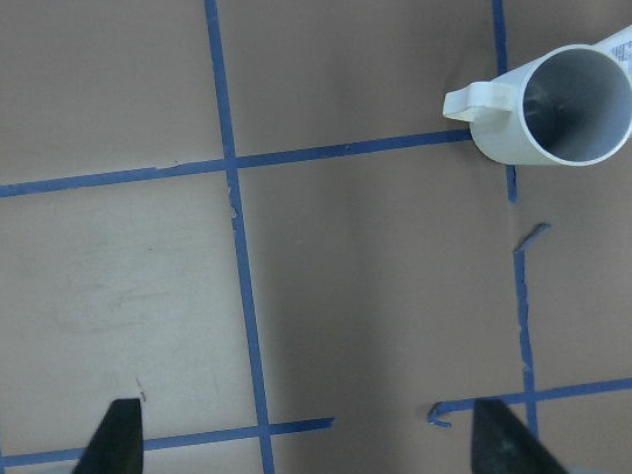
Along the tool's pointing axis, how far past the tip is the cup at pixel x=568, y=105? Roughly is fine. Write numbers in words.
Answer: twenty-nine centimetres
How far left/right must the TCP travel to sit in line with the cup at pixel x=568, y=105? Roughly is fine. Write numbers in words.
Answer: twenty-three centimetres to the right
